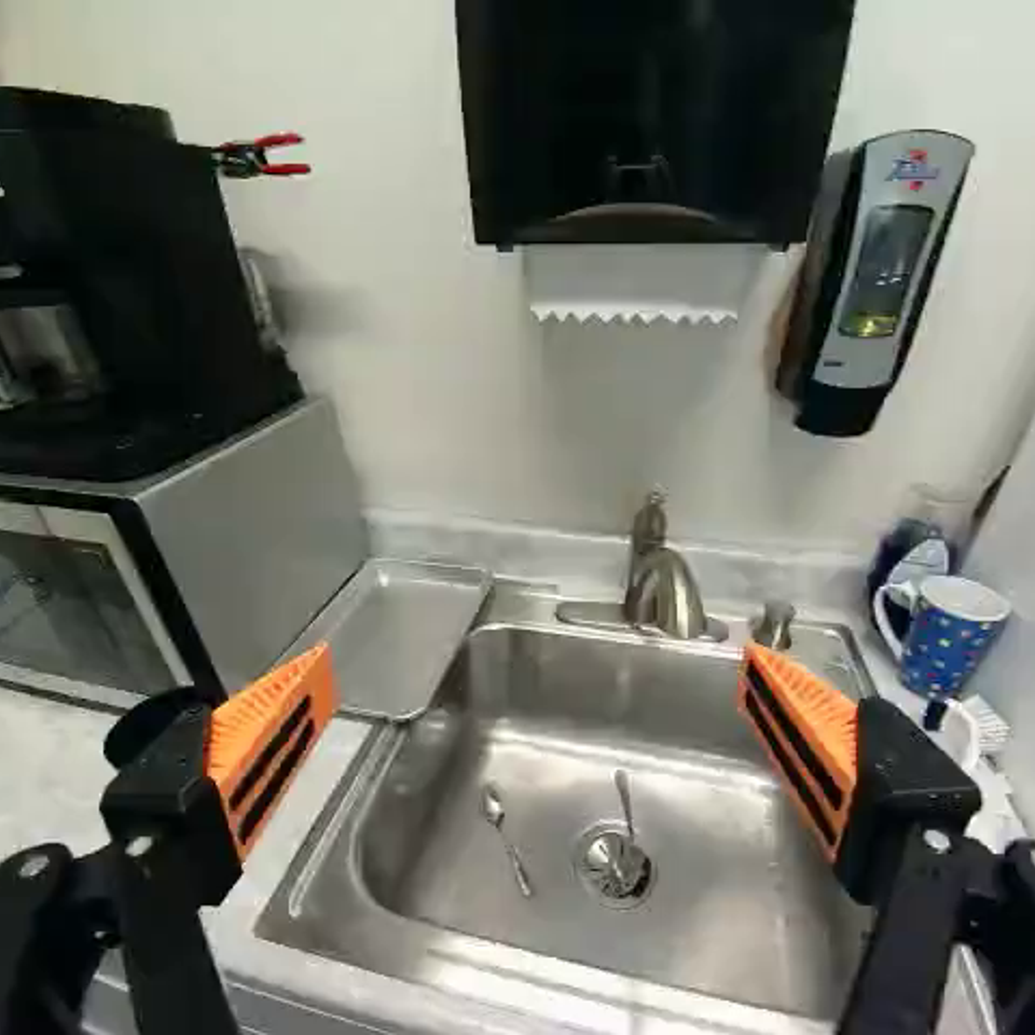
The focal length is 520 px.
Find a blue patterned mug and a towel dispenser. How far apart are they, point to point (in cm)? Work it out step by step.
Blue patterned mug: at (960, 615), depth ≈ 58.8 cm
Towel dispenser: at (630, 119), depth ≈ 40.1 cm
Difference in the image plane ≈ 59.0 cm
Depth difference = 58.8 - 40.1 = 18.7 cm
Distance = √(difference in the image plane² + depth difference²) = √(59.0² + 18.7²) = 61.9 cm
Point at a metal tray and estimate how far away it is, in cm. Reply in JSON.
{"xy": [395, 624], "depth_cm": 81.0}
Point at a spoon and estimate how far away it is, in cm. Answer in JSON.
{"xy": [492, 807], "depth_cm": 76.5}
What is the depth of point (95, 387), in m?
0.58
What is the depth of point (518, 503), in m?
0.87
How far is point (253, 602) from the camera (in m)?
0.65
